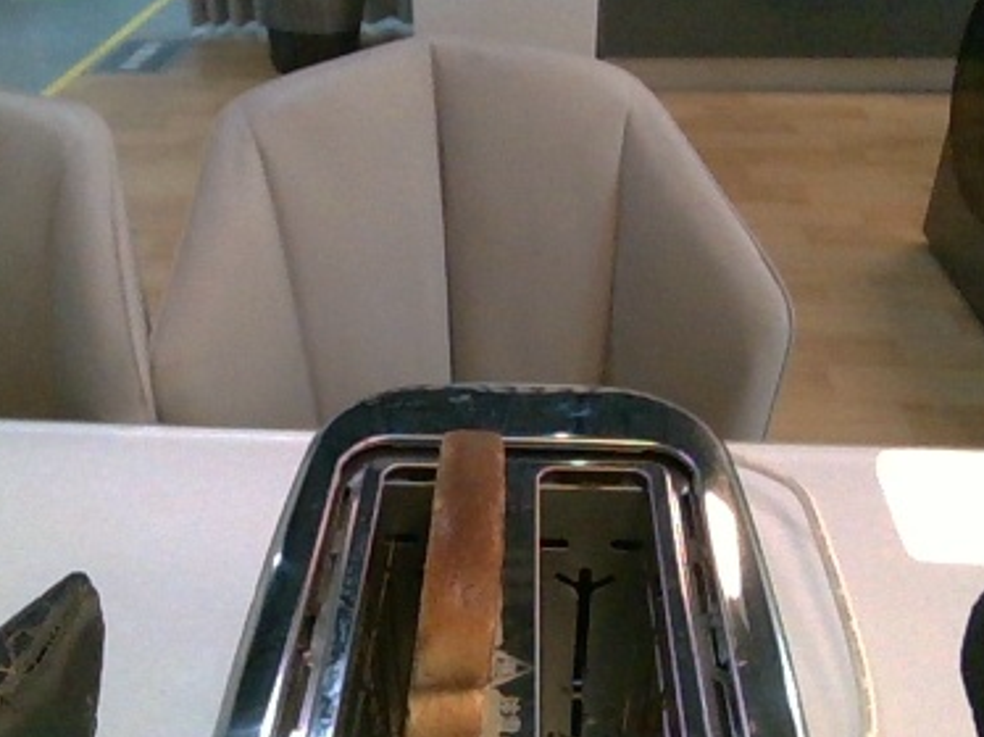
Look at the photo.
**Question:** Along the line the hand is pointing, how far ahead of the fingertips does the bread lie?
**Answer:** 0.116 m

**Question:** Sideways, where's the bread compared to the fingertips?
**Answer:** Left 0.007 m

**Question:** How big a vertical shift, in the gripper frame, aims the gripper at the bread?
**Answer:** Down 0.108 m

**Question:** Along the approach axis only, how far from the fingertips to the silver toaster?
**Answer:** 0.124 m

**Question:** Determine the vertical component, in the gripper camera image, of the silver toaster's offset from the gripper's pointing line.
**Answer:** Down 0.140 m

